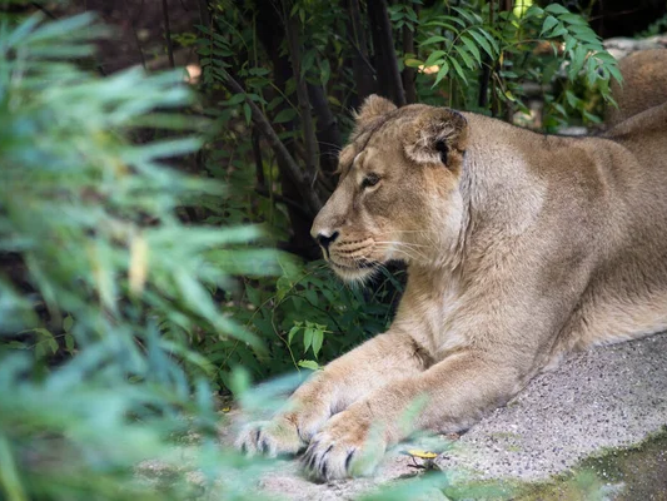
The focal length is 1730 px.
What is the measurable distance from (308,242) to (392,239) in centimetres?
310

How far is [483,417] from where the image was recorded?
6.83 m

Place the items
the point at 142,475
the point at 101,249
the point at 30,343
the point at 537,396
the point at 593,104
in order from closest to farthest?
the point at 101,249 → the point at 142,475 → the point at 537,396 → the point at 30,343 → the point at 593,104

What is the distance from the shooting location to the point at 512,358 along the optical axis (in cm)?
696

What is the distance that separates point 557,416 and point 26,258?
3.99 metres

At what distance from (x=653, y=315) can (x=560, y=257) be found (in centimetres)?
81

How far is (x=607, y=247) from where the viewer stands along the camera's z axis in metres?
7.67

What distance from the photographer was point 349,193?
24.5ft

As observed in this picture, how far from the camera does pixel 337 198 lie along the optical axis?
24.5 ft

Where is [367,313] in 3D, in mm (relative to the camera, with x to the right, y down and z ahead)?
(175, 327, 8976)

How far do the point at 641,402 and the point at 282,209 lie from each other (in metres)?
4.55

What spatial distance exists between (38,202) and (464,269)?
4653mm

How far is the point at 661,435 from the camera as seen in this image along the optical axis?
6376 millimetres

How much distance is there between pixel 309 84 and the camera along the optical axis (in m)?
9.81

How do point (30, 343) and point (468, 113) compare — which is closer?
point (468, 113)

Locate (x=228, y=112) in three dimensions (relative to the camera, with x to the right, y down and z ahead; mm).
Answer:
(-554, -729, 9134)

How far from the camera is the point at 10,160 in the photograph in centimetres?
295

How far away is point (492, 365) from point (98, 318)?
4015mm

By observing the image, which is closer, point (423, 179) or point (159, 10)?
point (423, 179)

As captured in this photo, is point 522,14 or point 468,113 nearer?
point 468,113

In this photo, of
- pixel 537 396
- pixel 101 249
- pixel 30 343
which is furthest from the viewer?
pixel 30 343

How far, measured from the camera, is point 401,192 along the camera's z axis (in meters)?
7.29

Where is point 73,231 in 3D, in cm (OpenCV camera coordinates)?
(-44, -3, 295)
